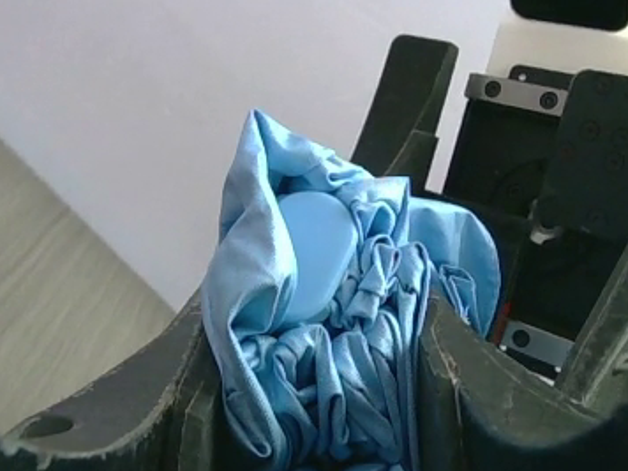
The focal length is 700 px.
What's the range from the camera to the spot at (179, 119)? 70.9 centimetres.
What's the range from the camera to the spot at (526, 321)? 22.8 centimetres.
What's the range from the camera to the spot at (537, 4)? 23.4 centimetres.
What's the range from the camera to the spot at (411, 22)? 68.4 centimetres.
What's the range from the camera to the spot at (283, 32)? 68.3 centimetres.
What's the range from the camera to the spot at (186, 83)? 69.7 centimetres.
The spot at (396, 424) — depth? 9.9 centimetres.
